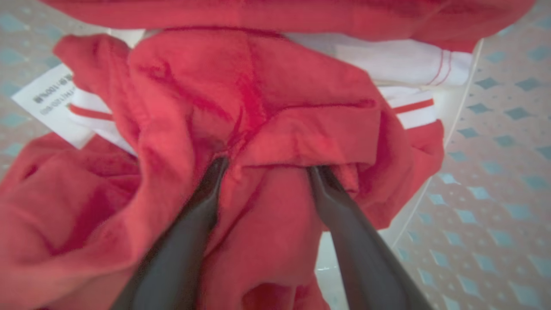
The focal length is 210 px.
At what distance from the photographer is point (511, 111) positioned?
10.4cm

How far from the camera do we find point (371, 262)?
0.06m

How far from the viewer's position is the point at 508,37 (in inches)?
4.53

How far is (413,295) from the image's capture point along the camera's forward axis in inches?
1.89
